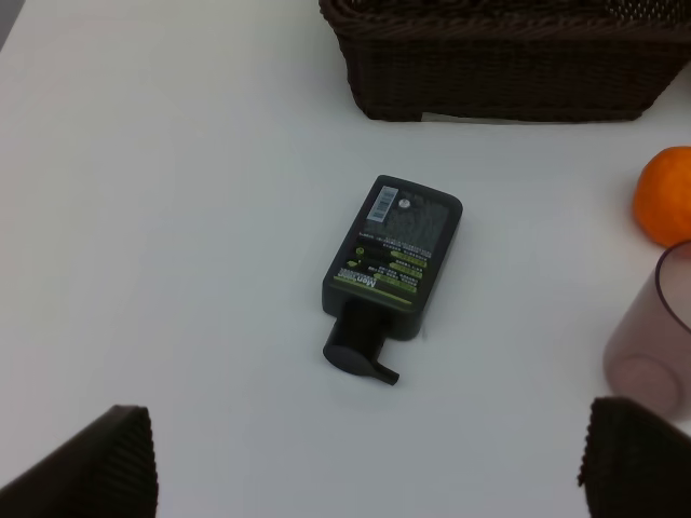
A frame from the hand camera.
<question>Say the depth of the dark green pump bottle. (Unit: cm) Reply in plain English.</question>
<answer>41.6 cm, roughly.</answer>
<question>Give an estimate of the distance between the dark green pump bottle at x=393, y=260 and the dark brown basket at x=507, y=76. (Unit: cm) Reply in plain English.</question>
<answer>18.1 cm or so.</answer>
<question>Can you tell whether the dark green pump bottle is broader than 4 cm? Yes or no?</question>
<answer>yes</answer>
